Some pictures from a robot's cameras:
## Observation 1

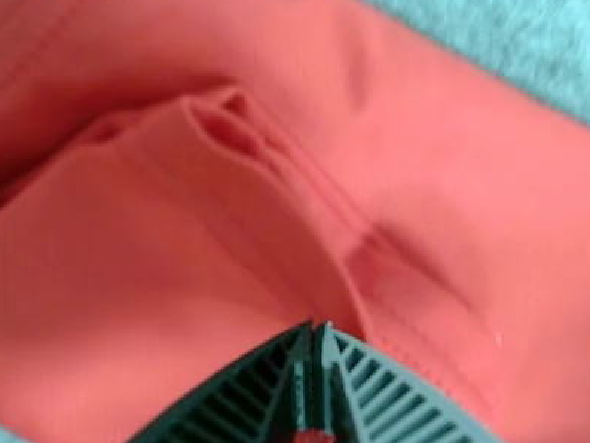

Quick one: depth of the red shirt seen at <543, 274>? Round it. approx. 0.17 m
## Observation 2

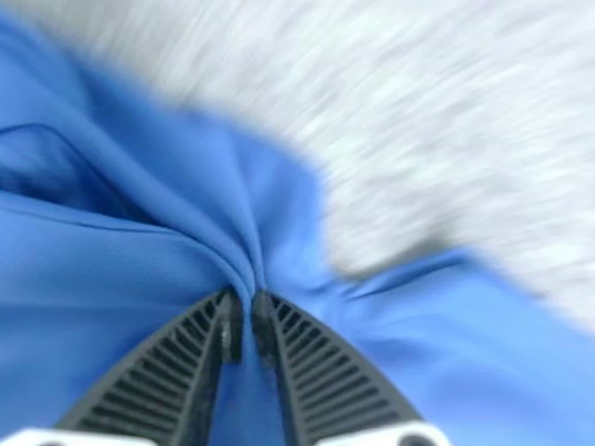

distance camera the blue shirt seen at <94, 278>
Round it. approx. 0.13 m
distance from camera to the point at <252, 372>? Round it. approx. 0.13 m
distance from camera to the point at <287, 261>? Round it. approx. 0.14 m
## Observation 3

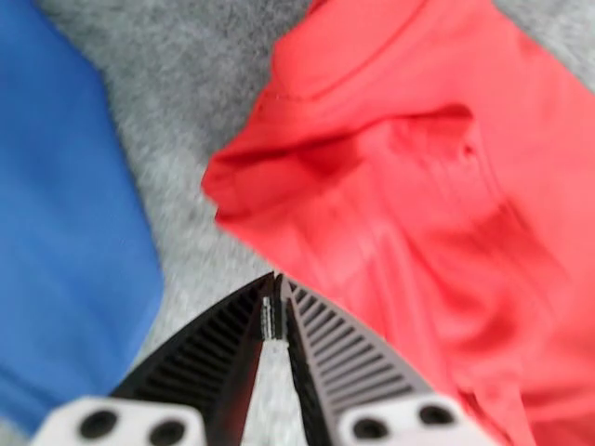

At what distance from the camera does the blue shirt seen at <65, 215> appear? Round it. approx. 0.16 m
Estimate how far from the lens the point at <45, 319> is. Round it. approx. 0.17 m
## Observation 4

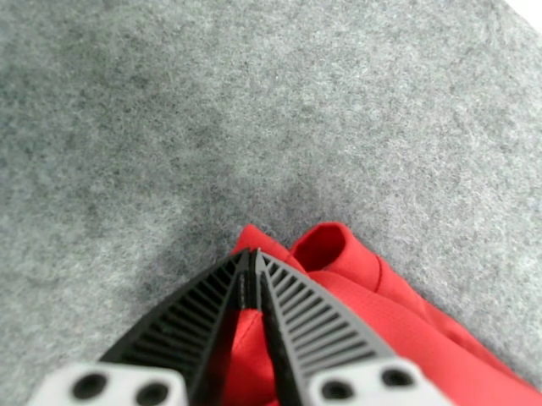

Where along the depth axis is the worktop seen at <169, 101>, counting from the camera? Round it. approx. 0.15 m
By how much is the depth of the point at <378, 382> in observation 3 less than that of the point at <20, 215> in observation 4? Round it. 0.05 m
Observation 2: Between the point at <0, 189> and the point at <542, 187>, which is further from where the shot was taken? the point at <542, 187>
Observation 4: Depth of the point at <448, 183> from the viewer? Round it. approx. 0.18 m
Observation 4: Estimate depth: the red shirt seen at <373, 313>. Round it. approx. 0.14 m
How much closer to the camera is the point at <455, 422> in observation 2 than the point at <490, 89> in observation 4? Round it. 0.04 m
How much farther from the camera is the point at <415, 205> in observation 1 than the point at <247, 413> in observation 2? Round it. 0.03 m
